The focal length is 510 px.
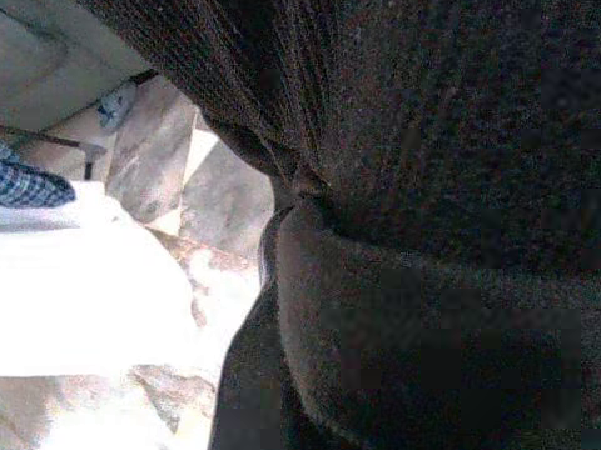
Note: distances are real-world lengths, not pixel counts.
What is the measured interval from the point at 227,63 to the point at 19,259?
0.720 m

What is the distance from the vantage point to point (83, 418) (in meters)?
1.114

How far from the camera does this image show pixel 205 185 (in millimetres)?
1070

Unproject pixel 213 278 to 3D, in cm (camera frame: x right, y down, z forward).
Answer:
(-17.0, 10.3, 99.5)

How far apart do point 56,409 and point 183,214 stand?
54.7 centimetres

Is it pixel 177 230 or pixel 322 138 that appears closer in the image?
pixel 322 138

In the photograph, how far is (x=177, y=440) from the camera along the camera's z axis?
953mm

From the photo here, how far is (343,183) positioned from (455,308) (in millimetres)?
18

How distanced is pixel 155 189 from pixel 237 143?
3.710 feet

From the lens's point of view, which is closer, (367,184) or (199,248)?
(367,184)

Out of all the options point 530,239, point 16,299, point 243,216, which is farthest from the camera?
point 243,216

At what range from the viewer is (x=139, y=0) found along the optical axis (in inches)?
2.37

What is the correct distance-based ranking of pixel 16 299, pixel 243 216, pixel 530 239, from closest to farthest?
pixel 530 239 → pixel 16 299 → pixel 243 216

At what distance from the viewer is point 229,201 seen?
102.0 cm

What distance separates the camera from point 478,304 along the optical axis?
0.172 ft

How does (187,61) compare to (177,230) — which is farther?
(177,230)

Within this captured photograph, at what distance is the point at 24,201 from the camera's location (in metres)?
0.721

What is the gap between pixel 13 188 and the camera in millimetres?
697

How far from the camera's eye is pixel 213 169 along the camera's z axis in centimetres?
107.0

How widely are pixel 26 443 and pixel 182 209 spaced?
2.231ft

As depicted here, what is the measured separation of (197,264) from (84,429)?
1.471 ft

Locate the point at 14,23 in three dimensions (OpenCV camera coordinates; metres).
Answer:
(-0.559, -0.395, 0.976)

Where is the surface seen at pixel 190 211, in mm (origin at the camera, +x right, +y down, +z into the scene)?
(-232, -28, 1078)
